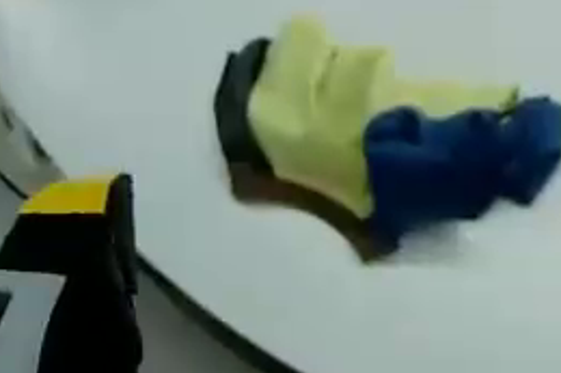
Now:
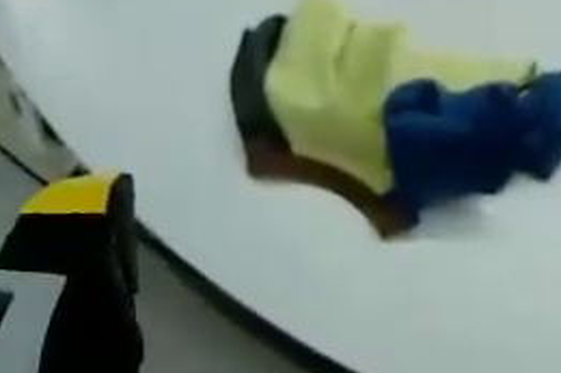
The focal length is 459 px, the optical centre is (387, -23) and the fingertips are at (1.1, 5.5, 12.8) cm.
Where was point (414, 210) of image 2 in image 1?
[395, 235]
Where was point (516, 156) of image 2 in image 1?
[498, 183]
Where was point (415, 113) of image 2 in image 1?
[395, 141]
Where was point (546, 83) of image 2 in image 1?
[528, 109]
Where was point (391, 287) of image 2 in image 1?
[374, 311]
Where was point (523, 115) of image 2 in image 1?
[503, 143]
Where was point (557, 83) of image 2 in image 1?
[539, 108]
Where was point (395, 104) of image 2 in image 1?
[376, 131]
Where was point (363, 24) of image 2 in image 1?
[345, 51]
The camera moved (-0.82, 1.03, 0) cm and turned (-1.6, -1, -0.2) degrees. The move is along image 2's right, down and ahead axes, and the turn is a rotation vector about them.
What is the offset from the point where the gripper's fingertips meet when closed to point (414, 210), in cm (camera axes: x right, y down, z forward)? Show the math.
Same point in image 1: (395, 235)
Lens distortion: too large to triangulate
Depth ≈ 28.0 cm
Right of the camera ≈ 1.9 cm
Down from the camera ≈ 15.7 cm
Offset = (right, down, depth) - fingertips = (1.9, 15.7, 28.0) - (1.1, 5.5, 12.8) = (0.8, 10.2, 15.2) cm
Would the fingertips close on that exact spot? no
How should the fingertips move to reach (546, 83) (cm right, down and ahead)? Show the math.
Same point in image 1: (528, 109)
Lens distortion: too large to triangulate
Depth ≈ 33.0 cm
Right of the camera ≈ 12.2 cm
Down from the camera ≈ 8.1 cm
Offset = (right, down, depth) - fingertips = (12.2, 8.1, 33.0) - (1.1, 5.5, 12.8) = (11.1, 2.6, 20.2) cm
Would the fingertips close on that exact spot? no
